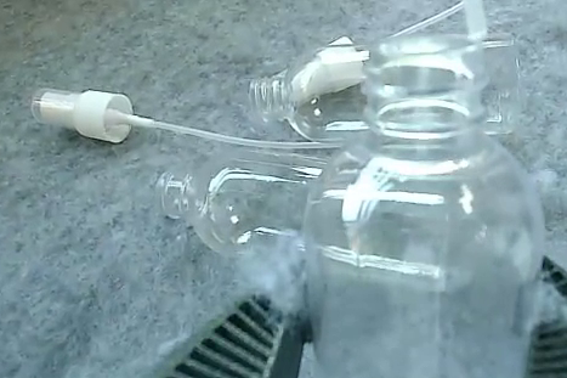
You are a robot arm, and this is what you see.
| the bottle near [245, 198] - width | 2.3 inches |
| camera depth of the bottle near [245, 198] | 9.0 inches |
